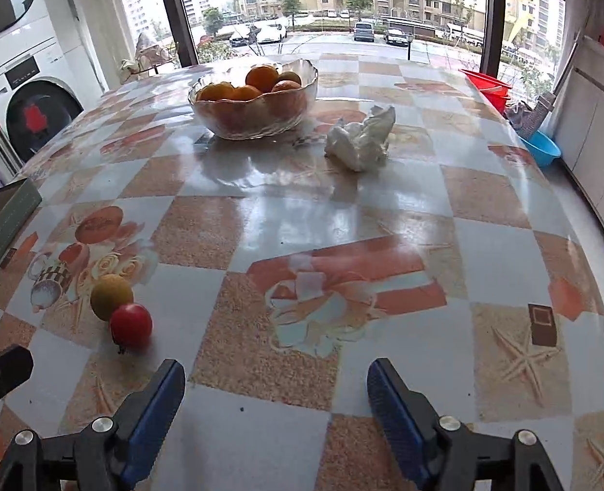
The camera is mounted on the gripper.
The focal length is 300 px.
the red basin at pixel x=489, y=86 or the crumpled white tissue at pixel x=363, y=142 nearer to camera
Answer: The crumpled white tissue
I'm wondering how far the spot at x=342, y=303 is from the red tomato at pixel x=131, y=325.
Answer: ~10.4 cm
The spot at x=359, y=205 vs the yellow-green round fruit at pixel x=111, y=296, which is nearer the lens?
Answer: The yellow-green round fruit at pixel x=111, y=296
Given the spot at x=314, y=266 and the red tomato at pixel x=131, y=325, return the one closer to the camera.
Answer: The red tomato at pixel x=131, y=325
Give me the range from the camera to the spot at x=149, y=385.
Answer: ~8.3 cm
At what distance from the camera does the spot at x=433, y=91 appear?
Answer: ~33.9 cm
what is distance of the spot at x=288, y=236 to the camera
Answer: ~17.5 cm
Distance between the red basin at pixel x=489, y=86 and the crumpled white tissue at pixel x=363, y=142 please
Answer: ~142.9 cm
